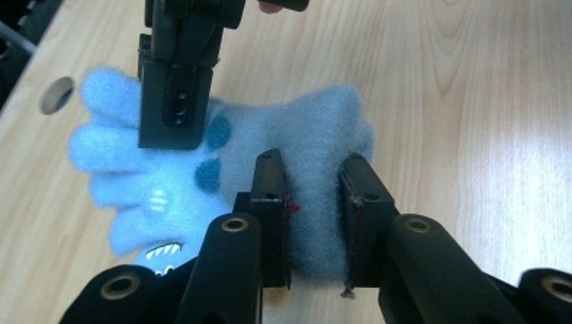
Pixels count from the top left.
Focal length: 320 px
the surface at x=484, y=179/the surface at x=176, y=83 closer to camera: the surface at x=176, y=83
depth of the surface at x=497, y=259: 0.166 meters
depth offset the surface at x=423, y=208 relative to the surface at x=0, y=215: -0.117 meters
